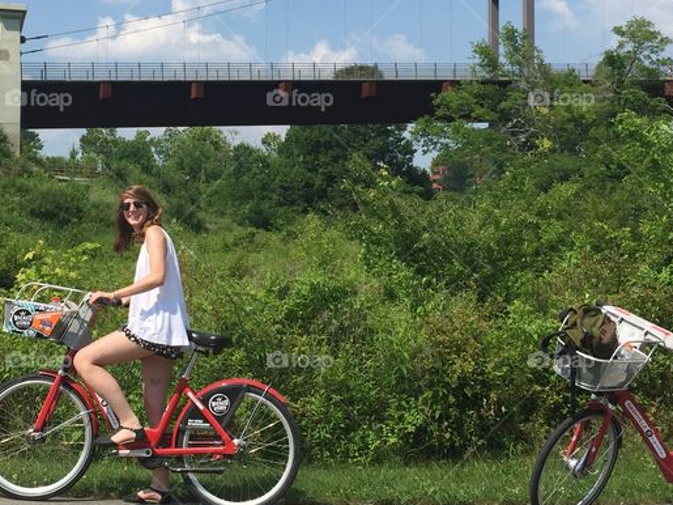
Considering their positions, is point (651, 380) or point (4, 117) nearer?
point (651, 380)

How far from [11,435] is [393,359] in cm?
283

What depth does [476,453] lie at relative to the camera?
318 inches

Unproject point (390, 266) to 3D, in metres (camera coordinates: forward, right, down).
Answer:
(10.02, 0.49, 0.12)

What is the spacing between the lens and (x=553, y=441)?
20.3 feet

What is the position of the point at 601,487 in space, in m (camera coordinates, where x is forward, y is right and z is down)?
(6.47, 1.54, 1.36)

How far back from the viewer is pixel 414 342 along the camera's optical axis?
7.99m

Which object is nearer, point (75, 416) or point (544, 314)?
point (75, 416)

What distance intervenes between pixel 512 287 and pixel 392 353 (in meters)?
2.02

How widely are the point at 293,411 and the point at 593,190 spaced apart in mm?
14482

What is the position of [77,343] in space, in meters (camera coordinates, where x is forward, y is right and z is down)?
(6.57, -1.59, 0.56)

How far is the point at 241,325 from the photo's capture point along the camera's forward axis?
8.11m

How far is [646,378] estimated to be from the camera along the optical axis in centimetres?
854

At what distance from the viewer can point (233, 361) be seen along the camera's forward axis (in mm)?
7984

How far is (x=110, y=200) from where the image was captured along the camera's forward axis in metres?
57.4

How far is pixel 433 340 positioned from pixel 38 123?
2323 inches

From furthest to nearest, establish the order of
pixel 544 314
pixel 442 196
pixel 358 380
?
pixel 442 196, pixel 544 314, pixel 358 380

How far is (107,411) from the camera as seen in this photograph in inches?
257

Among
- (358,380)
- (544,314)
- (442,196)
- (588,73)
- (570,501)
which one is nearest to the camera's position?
(570,501)

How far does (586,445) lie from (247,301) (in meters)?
2.99

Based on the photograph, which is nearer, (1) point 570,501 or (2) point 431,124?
(1) point 570,501

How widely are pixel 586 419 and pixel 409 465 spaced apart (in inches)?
72.2

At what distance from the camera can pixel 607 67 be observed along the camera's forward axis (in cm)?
5767
